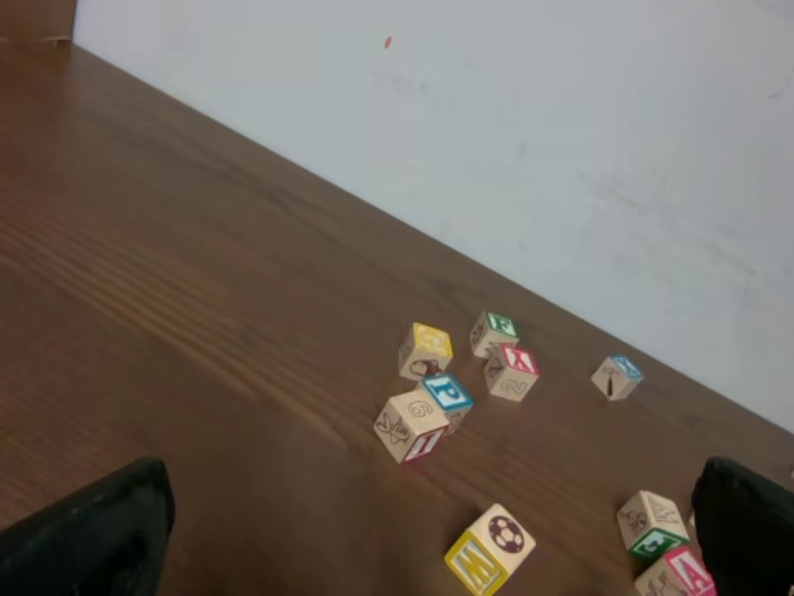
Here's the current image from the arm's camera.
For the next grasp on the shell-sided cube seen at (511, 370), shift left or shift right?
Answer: right
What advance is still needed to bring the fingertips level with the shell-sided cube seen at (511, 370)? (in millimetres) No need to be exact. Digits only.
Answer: 279
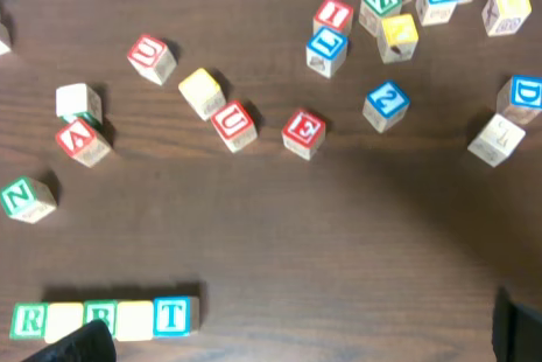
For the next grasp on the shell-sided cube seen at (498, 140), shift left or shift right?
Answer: right
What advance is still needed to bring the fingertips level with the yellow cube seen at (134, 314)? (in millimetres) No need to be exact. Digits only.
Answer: 172
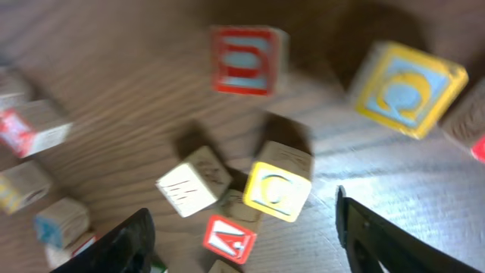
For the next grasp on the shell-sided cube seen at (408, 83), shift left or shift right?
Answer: right
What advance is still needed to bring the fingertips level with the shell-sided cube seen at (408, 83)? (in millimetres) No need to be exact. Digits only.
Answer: 25
